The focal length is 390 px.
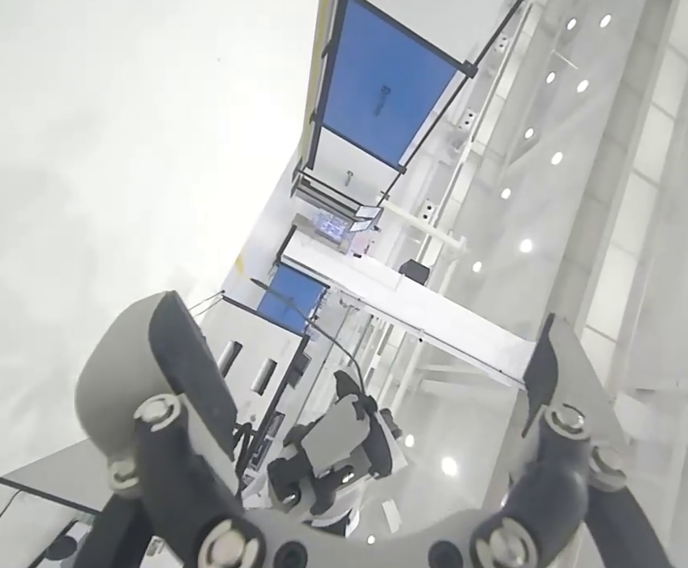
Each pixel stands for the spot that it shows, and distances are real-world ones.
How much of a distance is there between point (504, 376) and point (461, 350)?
2.387 feet

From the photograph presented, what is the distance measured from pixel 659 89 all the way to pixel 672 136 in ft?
1.997

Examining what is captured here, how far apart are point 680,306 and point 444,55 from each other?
3.796 metres

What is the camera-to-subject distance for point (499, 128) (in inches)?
256.49

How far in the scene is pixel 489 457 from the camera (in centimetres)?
463.0

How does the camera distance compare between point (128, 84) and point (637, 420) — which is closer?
point (128, 84)

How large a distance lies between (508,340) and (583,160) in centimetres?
282.1

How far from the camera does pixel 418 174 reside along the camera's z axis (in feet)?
20.935

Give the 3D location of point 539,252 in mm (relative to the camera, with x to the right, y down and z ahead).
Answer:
(2924, -474, 5306)

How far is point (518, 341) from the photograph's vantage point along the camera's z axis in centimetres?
478.8

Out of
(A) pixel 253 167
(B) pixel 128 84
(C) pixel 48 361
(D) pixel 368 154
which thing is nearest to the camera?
(B) pixel 128 84

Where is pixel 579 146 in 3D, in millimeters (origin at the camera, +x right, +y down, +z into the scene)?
(3496, -2040, 5268)

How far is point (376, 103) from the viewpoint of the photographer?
3.018 m

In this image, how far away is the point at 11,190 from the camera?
0.627 feet

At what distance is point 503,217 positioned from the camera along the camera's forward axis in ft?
21.230

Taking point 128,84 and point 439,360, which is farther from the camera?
point 439,360

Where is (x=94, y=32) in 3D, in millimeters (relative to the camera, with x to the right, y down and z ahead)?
(-122, -124, 192)

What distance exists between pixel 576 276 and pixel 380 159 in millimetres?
3359

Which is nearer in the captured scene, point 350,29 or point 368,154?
point 350,29

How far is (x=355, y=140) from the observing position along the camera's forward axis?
355.9 centimetres

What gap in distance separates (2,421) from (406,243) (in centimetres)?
640.7

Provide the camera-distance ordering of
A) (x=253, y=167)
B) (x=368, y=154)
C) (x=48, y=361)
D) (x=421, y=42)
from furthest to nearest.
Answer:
(x=368, y=154) > (x=421, y=42) > (x=253, y=167) > (x=48, y=361)

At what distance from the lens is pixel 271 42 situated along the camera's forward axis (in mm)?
400
